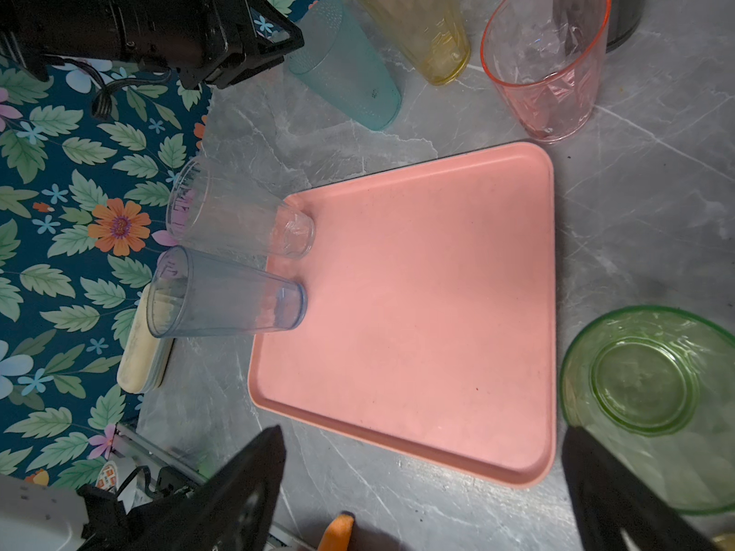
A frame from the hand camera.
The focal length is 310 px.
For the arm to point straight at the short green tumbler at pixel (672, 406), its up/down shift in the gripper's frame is 81 millimeters down.
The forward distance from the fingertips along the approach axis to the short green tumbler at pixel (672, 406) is 84 millimeters.
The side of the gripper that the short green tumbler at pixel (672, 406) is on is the right.
